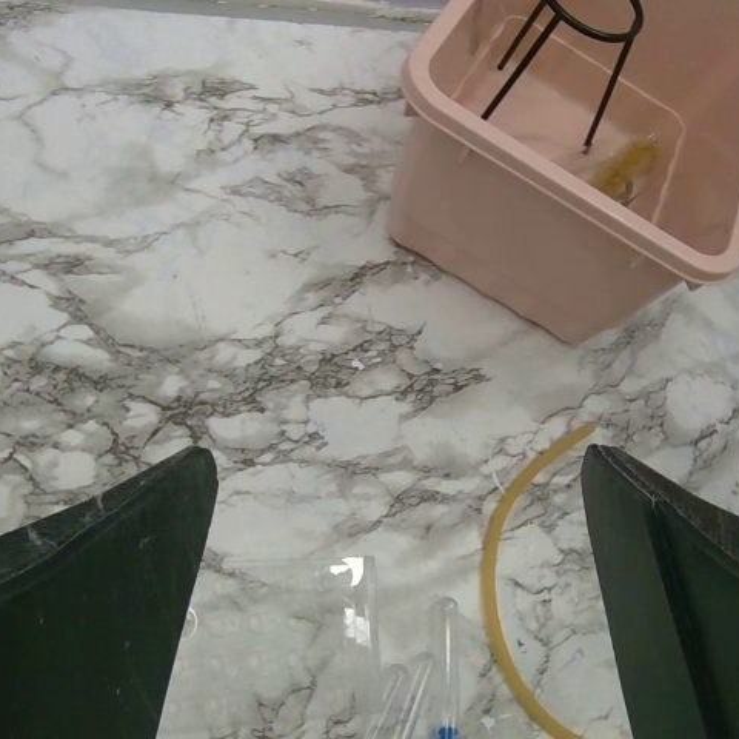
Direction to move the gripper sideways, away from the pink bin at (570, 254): left.
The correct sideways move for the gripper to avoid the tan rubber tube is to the left.
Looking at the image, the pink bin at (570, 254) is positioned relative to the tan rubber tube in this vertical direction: up.
